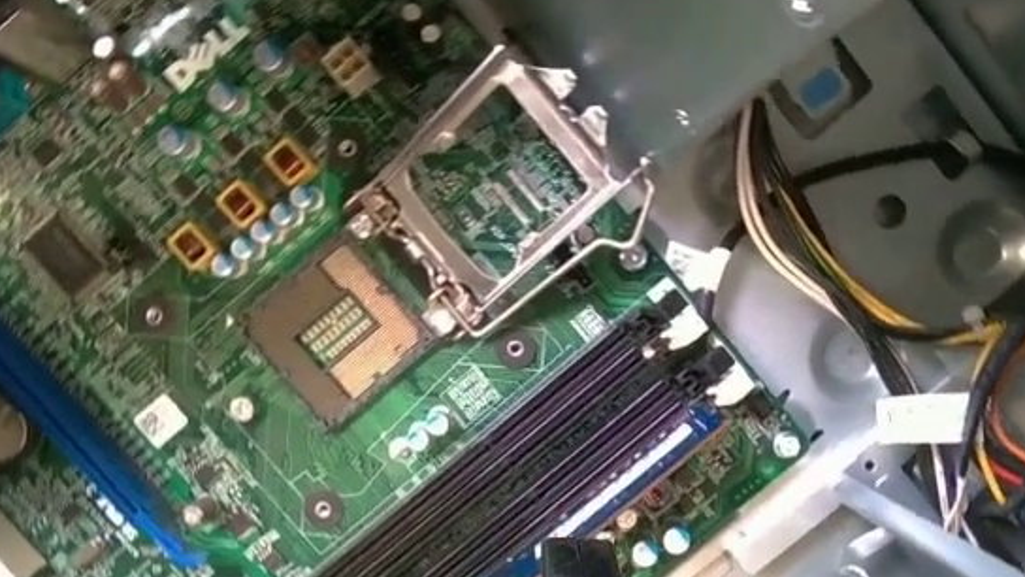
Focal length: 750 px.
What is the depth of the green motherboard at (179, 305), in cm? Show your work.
Physical size ≈ 15.5 cm
Edges: (14, 129), (380, 519)
Size in the image = √((380 − 14)² + (519 − 129)²) = 535 px
Distance from the camera = focal length × physical size / size in the image = 750 × 15.5 / 535 = 21.7 cm
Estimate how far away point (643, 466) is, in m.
0.196
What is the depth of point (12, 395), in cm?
21.3
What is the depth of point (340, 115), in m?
0.212
